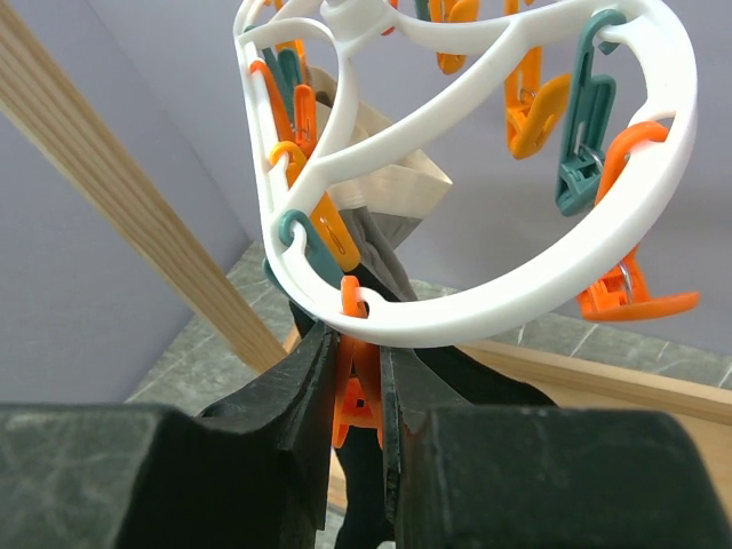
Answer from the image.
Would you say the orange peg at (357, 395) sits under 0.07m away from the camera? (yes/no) no
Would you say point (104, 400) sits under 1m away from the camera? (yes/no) yes
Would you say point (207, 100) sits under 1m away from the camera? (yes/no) yes
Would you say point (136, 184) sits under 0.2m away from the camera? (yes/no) no
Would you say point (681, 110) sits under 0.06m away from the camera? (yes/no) no
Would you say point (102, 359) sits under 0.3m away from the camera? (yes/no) no
